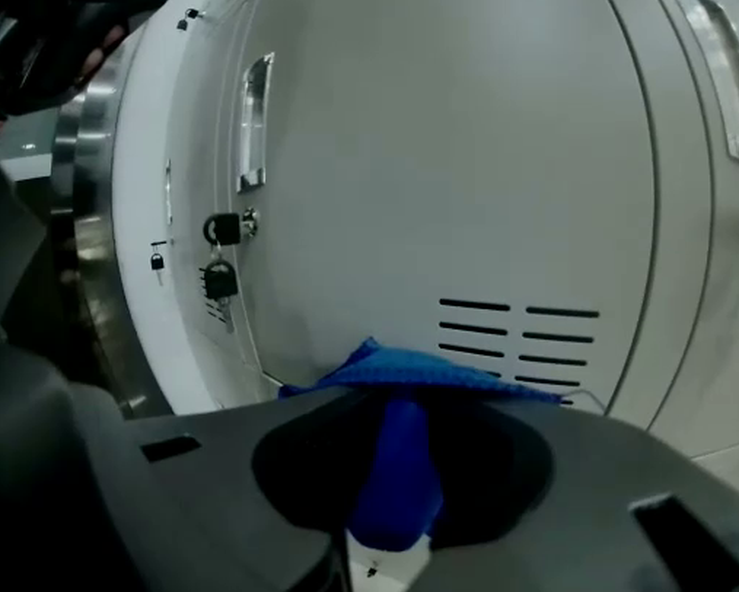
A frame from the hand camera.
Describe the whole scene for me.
The camera is looking at pale grey metal locker doors with vent slots and silver recessed handles, and keys hang from the locks. Blue cloth is held between the dark gripper fingers in the lower part of the view. The wide-angle lens makes the doors look curved.
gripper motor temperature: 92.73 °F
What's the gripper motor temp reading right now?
The gripper motor temperature reads 92.73 °F.
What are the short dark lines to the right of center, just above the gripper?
Vent slots in the door
depth of the recessed handle at (257, 120)
I need it in centimetres. A rough figure will do.
The camera is 13 cm from the recessed handle at (257, 120).
The spot at pixel (596, 152) and the recessed handle at (257, 120): distance? I need it in centimetres. A rough figure will do.
roughly 20 cm
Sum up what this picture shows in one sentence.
A gripper holds a piece of blue cloth in front of grey metal lockers with keys in their locks.
the spot at pixel (596, 152) vs the spot at pixel (222, 235), which is further away
The spot at pixel (222, 235) is more distant.
how far away is the spot at pixel (605, 320) from the camera in this shot
I need it in centimetres. A rough figure will do.
Around 6 cm.
